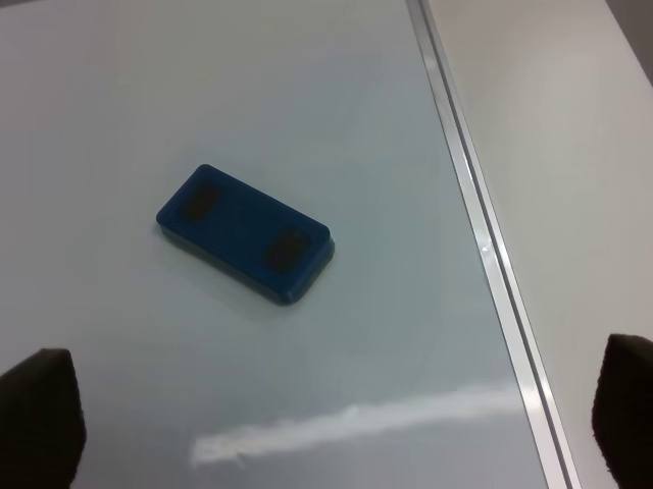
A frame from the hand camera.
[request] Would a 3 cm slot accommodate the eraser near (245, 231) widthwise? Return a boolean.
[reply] false
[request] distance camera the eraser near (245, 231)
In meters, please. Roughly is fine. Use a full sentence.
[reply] From the lens, the eraser near (245, 231) is about 0.39 m away.
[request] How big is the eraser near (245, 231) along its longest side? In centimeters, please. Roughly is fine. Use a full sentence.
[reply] The physical length of the eraser near (245, 231) comes to roughly 11 cm.
